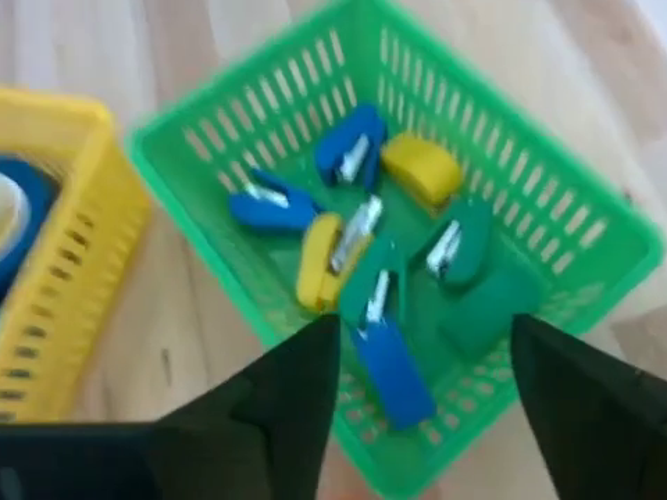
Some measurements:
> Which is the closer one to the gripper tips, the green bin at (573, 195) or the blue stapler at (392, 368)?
blue stapler
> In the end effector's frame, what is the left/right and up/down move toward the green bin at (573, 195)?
5.2 cm to the right / 2.3 cm up
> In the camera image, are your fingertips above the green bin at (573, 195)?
no
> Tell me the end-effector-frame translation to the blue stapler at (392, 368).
0.9 cm to the left / 3.5 cm down / 3.7 cm forward
